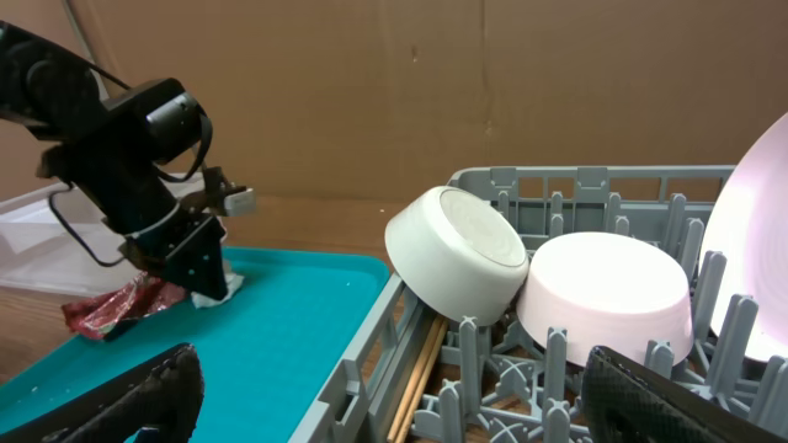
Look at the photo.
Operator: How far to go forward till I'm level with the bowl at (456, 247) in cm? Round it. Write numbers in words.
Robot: Sixteen centimetres.
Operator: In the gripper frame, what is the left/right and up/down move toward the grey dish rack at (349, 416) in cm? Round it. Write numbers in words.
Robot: Left by two centimetres, then down by eleven centimetres.
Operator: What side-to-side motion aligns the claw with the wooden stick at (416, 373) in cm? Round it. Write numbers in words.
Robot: Right by two centimetres.
